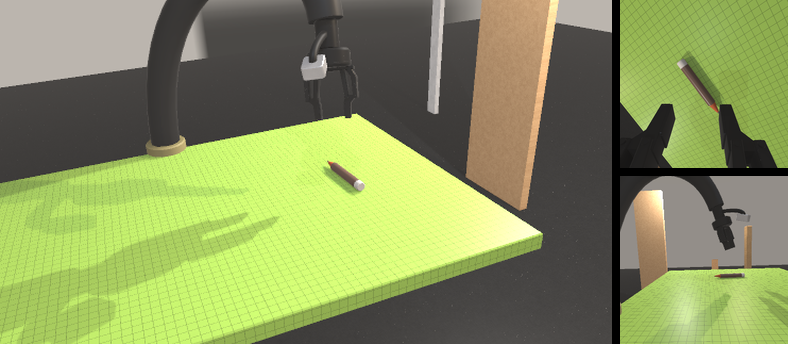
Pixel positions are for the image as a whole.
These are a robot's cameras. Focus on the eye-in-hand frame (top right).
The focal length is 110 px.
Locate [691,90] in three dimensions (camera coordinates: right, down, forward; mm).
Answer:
(-27, 14, 240)

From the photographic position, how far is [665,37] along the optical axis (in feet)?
0.718

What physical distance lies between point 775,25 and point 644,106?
1.010ft

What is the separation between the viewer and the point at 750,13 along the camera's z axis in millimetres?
192

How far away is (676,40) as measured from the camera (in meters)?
0.217

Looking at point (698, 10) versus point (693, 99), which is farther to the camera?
point (693, 99)

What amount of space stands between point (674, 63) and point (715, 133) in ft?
0.591

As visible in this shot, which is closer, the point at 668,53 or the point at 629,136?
the point at 668,53

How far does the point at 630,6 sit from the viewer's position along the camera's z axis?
21.2cm

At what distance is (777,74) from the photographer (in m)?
0.212

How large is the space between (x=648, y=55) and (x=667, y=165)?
1484mm

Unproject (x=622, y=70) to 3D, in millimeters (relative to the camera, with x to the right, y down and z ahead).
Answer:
(-178, -30, 247)

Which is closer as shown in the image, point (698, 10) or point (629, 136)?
point (698, 10)

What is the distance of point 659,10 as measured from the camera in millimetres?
208

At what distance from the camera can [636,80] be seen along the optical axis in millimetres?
250

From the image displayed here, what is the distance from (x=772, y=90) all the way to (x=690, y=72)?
0.537 feet

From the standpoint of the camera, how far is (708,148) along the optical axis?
0.273m
